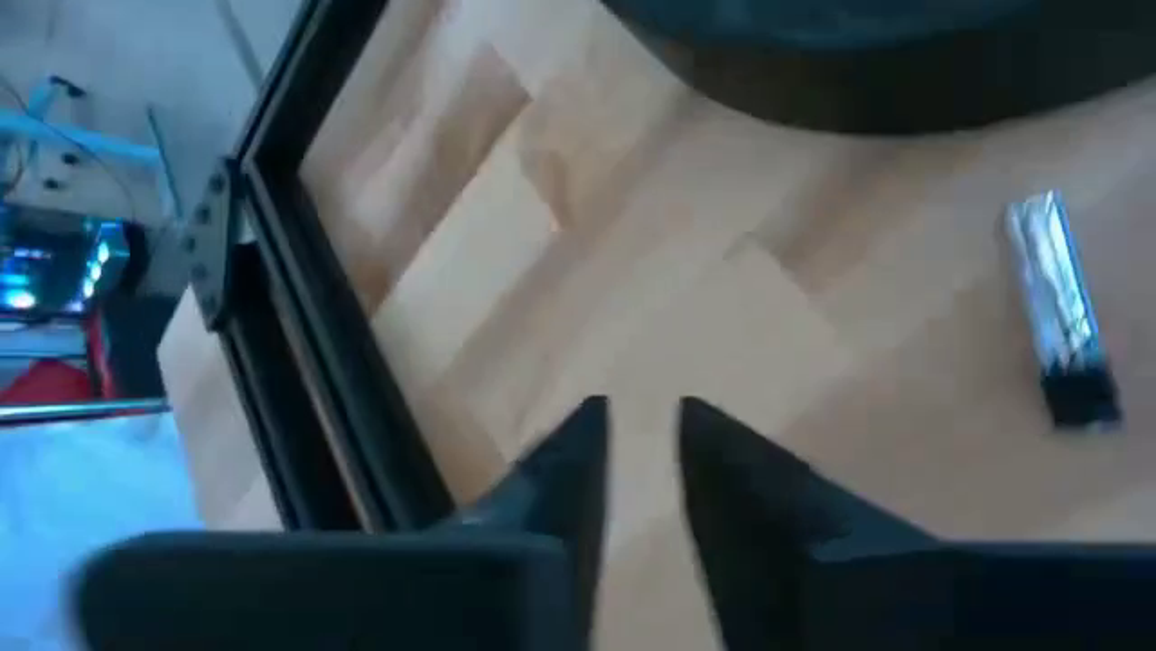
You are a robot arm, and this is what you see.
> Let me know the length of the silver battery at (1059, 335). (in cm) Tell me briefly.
The overall length of the silver battery at (1059, 335) works out to 4.4 cm.
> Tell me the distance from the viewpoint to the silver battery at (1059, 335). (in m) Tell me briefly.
The distance between the lens and the silver battery at (1059, 335) is 0.109 m.
